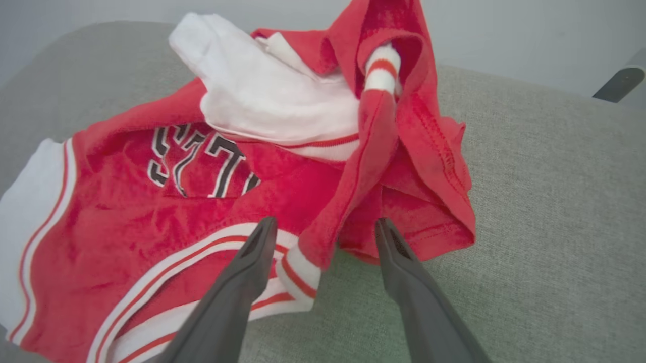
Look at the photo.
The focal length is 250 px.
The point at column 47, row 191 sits 198 mm from the camera.
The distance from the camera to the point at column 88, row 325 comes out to 144 mm.
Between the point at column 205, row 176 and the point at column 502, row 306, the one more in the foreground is the point at column 502, row 306.
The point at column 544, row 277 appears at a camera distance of 141 mm.
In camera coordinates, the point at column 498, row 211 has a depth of 161 mm.
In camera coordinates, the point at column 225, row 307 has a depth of 66 mm.
